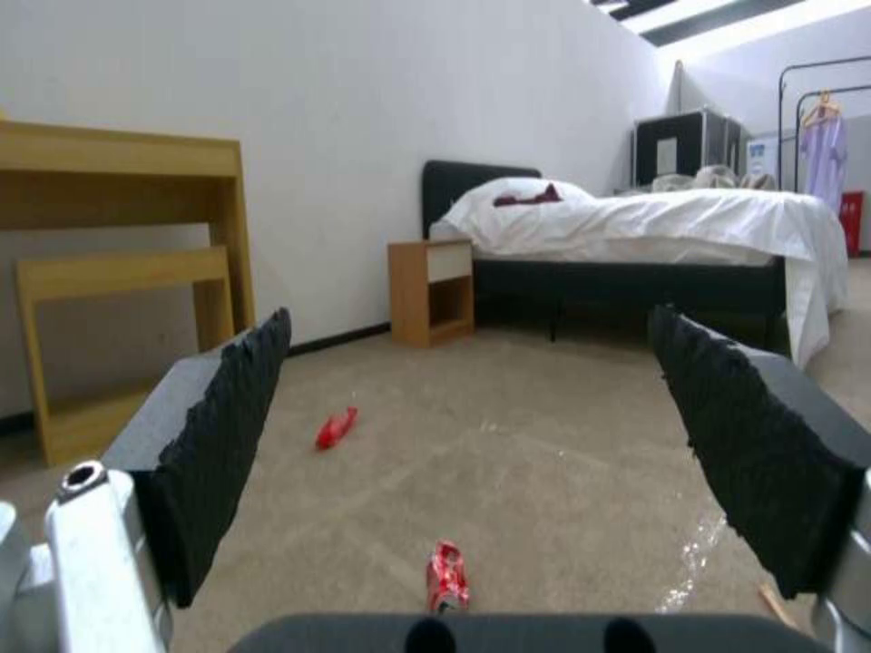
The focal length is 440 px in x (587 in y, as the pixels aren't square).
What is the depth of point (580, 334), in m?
2.521
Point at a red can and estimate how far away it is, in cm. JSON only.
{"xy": [447, 572], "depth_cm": 79.1}
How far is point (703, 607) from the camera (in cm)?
75.2
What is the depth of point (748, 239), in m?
1.710
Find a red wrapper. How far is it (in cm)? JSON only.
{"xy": [335, 425], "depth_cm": 143.7}
